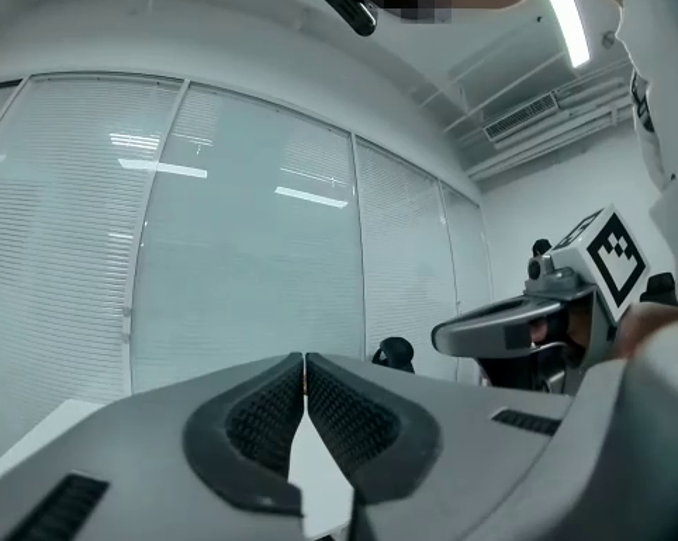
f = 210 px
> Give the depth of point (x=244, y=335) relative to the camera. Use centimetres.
76.9 centimetres.
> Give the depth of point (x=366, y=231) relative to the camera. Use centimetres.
120.2 centimetres.
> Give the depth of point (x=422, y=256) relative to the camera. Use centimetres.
150.9 centimetres.
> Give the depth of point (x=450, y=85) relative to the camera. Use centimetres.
160.6 centimetres.
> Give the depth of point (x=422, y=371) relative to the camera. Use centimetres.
138.7 centimetres.
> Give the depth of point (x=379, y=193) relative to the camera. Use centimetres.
131.3 centimetres.
